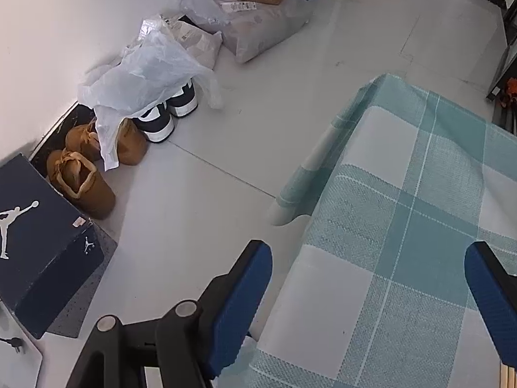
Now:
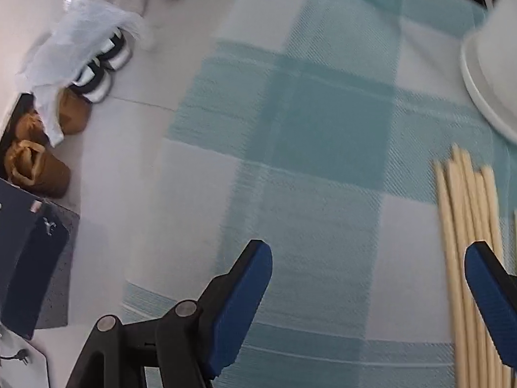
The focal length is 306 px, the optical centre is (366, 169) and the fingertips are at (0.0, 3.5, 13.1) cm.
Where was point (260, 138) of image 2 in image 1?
[385, 258]
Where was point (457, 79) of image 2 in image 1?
out of view
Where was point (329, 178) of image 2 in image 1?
[432, 294]
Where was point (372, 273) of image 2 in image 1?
[453, 363]
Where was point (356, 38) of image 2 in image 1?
[452, 182]
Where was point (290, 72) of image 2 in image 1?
[407, 207]
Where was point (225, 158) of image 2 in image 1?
[362, 271]
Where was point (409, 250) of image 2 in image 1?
[478, 349]
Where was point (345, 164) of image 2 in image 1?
[443, 285]
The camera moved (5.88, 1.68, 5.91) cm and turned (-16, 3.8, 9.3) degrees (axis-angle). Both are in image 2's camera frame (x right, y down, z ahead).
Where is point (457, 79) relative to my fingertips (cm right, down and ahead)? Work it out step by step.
In image 1: out of view, so can't triangulate
Depth ≈ 20.4 cm
Right of the camera ≈ 6.5 cm
Down from the camera ≈ -6.4 cm
Offset = (right, down, depth) - fingertips = (6.5, -6.4, 20.4) - (0.0, 3.5, 13.1) = (6.5, -9.9, 7.3) cm
Is that point where the fingertips would close? no
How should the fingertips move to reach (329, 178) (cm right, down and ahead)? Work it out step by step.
In image 1: (432, 294)
Lens distortion: too large to triangulate
Depth ≈ 15.2 cm
Right of the camera = (x - centre x) · depth / focal length = (329 - 366) · 15.2 / 306 = -1.8 cm
Down from the camera = (y - centre y) · depth / focal length = (178 - 169) · 15.2 / 306 = 0.4 cm
Offset = (right, down, depth) - fingertips = (-1.8, 0.4, 15.2) - (0.0, 3.5, 13.1) = (-1.8, -3.1, 2.1) cm
Is that point where the fingertips would close? no
